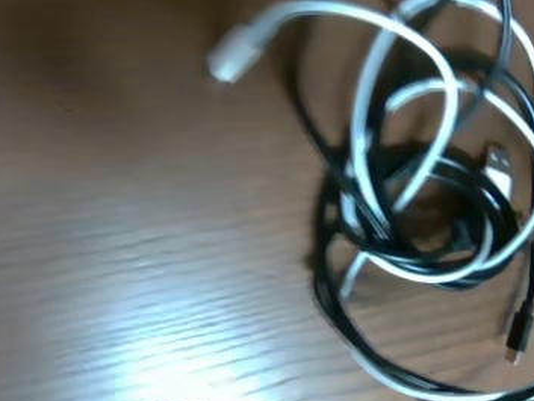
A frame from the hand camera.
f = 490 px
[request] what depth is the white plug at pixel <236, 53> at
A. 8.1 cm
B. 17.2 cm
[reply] B
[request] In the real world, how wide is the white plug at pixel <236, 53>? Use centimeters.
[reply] 1.3 cm
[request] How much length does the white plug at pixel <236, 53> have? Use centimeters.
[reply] 1.8 cm
